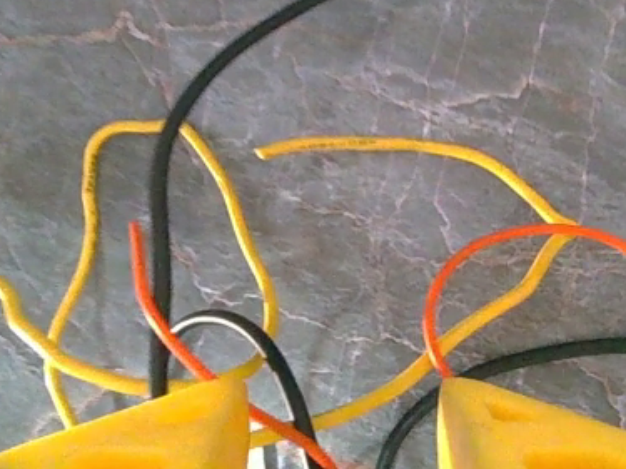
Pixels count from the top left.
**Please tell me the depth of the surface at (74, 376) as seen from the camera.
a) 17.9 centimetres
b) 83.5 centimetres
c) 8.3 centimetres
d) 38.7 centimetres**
a

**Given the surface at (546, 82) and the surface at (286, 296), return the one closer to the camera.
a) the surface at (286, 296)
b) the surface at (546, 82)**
b

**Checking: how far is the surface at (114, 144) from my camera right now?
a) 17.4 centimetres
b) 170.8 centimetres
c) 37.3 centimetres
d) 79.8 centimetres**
a

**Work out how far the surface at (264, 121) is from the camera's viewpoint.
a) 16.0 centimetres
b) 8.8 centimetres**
a

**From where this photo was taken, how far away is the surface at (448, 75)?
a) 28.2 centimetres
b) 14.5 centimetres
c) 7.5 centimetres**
b

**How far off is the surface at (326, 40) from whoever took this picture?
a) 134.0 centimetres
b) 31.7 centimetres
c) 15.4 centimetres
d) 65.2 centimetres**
c

